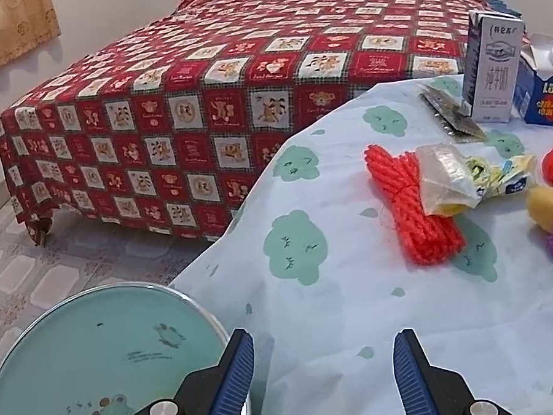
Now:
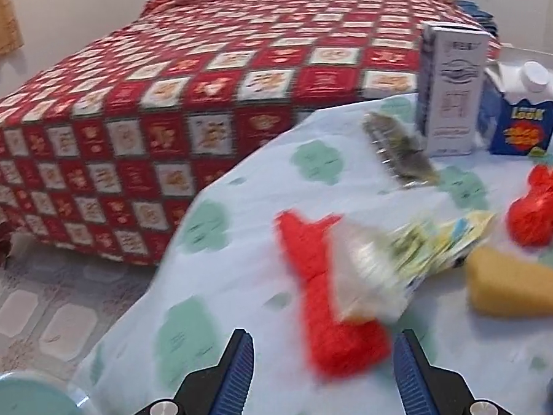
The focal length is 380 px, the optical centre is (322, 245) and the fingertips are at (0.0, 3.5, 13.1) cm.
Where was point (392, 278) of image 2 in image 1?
[469, 177]
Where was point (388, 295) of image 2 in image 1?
[467, 188]
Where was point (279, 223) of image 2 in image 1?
[366, 155]
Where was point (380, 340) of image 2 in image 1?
[457, 235]
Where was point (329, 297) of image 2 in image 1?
[416, 202]
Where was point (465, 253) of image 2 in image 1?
[513, 182]
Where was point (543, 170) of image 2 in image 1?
out of view
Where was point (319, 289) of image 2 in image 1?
[405, 199]
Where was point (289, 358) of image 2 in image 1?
[384, 251]
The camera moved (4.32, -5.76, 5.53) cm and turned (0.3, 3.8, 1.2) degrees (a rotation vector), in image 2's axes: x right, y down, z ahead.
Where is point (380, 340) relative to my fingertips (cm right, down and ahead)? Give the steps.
In image 1: (457, 235)
Lens distortion: small
Without the rotation = (457, 235) rotated by (-0.3, -3.8, -1.2) degrees = (429, 235)
Disparity in y = 235 − 340 = -105 px
Pixels from centre = 235 − 245 = -10 px
Depth = (focal length × move down − pixels from centre × move ahead) / disparity = (380 × (-5.76) − (-10) × 5.53) / (-105) = (-2188.8 − (-55.3)) / (-105) = -2133.5 / (-105) = 20.3 cm
Right of the camera ≈ 3.2 cm
Down from the camera ≈ 5.2 cm
Offset = (right, down, depth) − fingertips = (3.2, 5.2, 20.3) − (0.0, 3.5, 13.1) = (3.2, 1.7, 7.2) cm
Between the fingers? no
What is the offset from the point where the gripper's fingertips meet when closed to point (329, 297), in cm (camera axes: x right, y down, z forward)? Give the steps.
In image 1: (416, 202)
Lens distortion: small
Without the rotation = (416, 202) rotated by (-0.3, -3.8, -1.2) degrees = (389, 203)
Disparity in y = 203 − 297 = -94 px
Pixels from centre = 203 − 245 = -42 px
Depth = (focal length × move down − pixels from centre × move ahead) / disparity = (380 × (-5.76) − (-42) × 5.53) / (-94) = (-2188.8 − (-232.26)) / (-94) = -1956.54 / (-94) = 20.8 cm
Right of the camera = (x − centre x) × depth / focal length = (329 − 322) × 20.8 / 380 = 0.4 cm
Down from the camera = (y − centre y) × depth / focal length = (297 − 245) × 20.8 / 380 = 2.8 cm
Offset = (right, down, depth) − fingertips = (0.4, 2.8, 20.8) − (0.0, 3.5, 13.1) = (0.4, -0.7, 7.7) cm
Between the fingers? no
